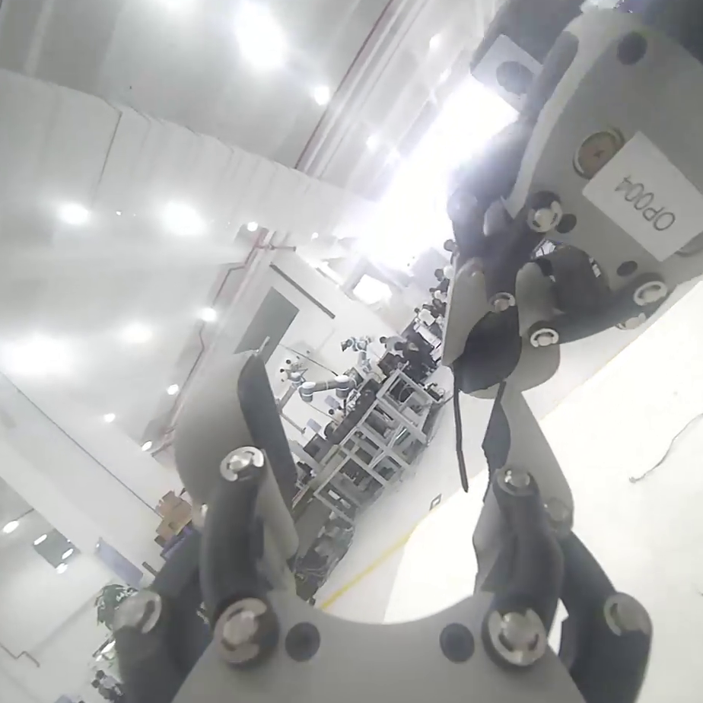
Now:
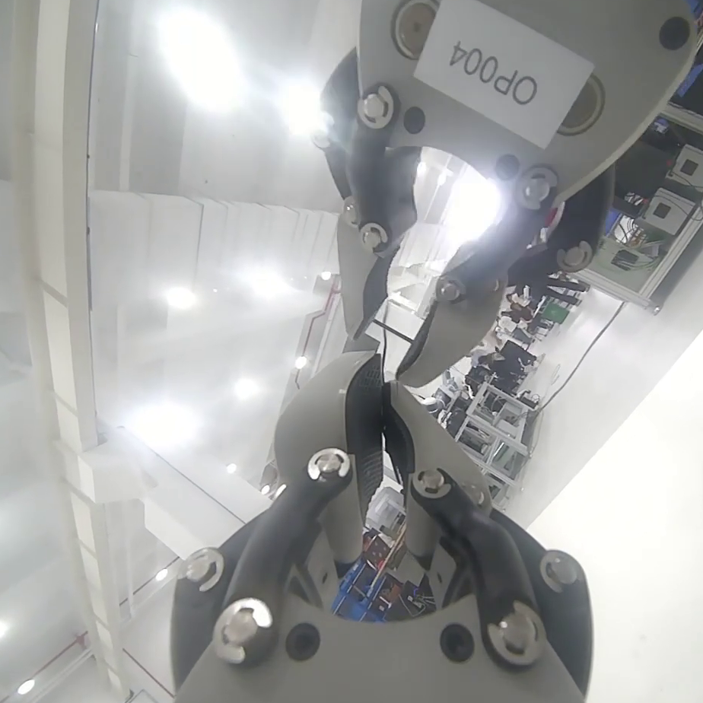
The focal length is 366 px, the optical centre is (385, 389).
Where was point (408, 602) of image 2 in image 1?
hidden
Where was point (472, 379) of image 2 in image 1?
[386, 364]
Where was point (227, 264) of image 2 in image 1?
[139, 186]
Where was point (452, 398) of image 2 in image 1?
[364, 379]
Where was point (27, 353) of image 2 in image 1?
out of view
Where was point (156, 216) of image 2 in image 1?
[62, 111]
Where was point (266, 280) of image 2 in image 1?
[184, 215]
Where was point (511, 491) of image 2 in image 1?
[405, 474]
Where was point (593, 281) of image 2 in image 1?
hidden
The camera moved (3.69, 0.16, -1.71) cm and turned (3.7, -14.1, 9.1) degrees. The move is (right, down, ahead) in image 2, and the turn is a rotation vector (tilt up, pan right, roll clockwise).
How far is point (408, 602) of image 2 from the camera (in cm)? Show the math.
Same point in image 1: hidden, so can't triangulate
Depth: about 399.4 cm
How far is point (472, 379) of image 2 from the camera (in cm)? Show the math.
Same point in image 1: (386, 364)
Lens distortion: small
Without the rotation = (386, 364) rotated by (-3.7, 14.1, -9.1) degrees = (475, 380)
Shift in x = 475 - 472 = 3 px, too small to triangulate
Depth: about 520.6 cm
